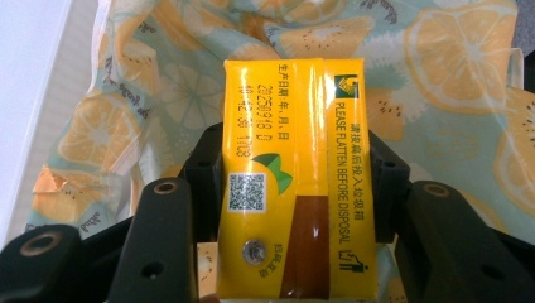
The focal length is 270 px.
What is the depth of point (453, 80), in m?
0.102
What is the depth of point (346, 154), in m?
0.087
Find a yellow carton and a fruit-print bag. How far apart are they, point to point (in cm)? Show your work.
Yellow carton: at (298, 236), depth ~ 8.2 cm
Fruit-print bag: at (451, 110), depth ~ 10.3 cm
Difference in the image plane ~ 7.3 cm
Depth difference = 10.3 - 8.2 = 2.1 cm
Straight-line distance = sqrt(difference in the image plane**2 + depth difference**2) = sqrt(7.3**2 + 2.1**2) = 7.6 cm
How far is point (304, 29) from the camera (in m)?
0.139
